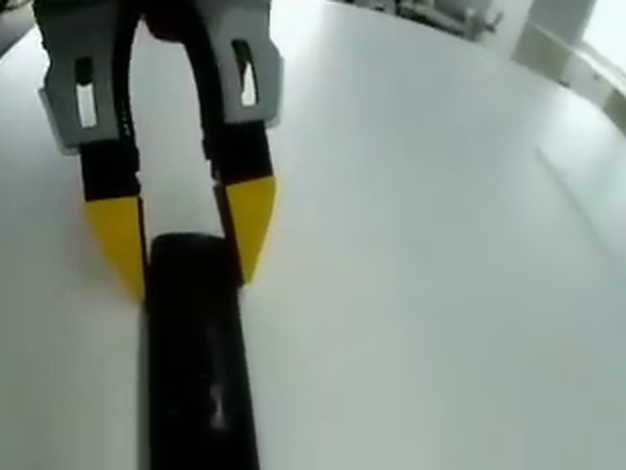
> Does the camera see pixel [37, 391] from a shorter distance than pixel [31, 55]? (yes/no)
Yes
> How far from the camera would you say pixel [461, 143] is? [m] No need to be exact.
Approximately 0.37 m
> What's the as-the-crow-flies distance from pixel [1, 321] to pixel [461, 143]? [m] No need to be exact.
Approximately 0.37 m
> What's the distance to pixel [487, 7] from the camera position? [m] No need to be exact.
Approximately 2.58 m
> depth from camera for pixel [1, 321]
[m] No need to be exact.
Approximately 0.14 m
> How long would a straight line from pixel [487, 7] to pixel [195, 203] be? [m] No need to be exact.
Approximately 3.20 m
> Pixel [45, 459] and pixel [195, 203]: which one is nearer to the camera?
Pixel [45, 459]
